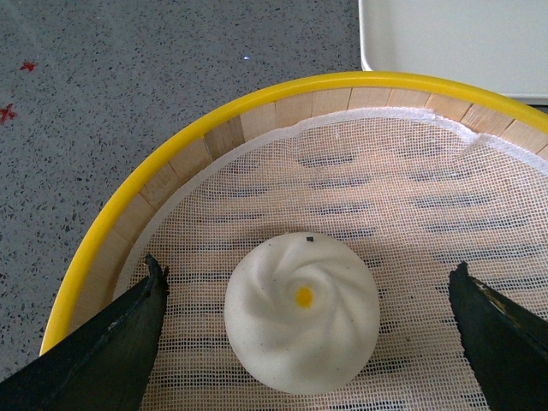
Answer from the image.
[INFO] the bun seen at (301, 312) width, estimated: 5 cm
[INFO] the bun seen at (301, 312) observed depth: 11 cm
